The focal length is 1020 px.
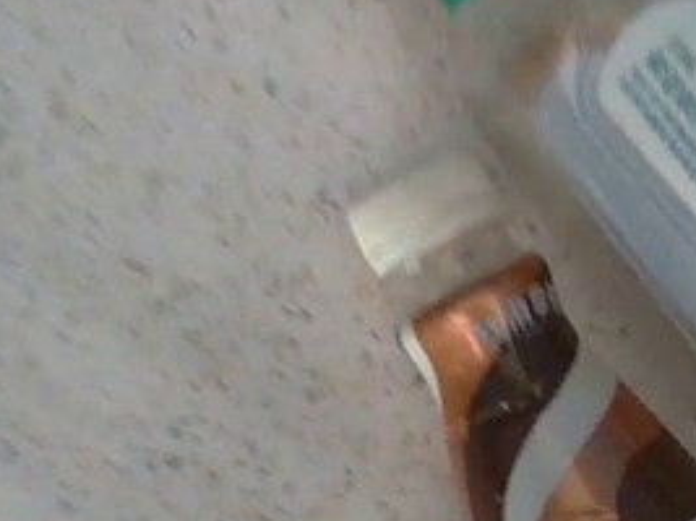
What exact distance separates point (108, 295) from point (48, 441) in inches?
1.41

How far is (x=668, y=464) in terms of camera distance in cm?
20.0

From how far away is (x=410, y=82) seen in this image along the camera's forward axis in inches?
9.54

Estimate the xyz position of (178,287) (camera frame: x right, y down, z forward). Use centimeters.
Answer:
(-3.9, 0.6, 24.0)

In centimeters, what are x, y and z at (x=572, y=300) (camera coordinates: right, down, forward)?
(5.5, 1.0, 24.5)

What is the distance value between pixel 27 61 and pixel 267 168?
0.059 metres

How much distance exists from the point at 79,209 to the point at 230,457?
0.067 meters

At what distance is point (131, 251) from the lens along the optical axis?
0.239 meters

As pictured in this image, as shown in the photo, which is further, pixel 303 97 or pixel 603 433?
pixel 303 97

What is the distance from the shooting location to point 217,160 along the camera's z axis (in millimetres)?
240

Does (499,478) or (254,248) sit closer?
(499,478)

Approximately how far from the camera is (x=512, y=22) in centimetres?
20.1

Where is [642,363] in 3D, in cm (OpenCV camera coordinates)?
(7.3, 2.5, 24.6)

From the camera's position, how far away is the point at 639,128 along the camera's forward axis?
0.186 metres

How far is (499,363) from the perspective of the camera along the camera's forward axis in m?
0.204

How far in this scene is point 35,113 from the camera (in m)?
0.238

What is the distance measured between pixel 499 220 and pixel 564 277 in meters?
0.039

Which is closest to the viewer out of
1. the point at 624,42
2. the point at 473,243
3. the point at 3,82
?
the point at 624,42

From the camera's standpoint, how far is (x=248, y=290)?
0.790 feet

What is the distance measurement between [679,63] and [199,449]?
0.137 m

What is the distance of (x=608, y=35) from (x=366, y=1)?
73mm

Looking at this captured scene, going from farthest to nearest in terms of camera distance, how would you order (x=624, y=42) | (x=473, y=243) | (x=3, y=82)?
(x=3, y=82), (x=473, y=243), (x=624, y=42)

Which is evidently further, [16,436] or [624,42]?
[16,436]
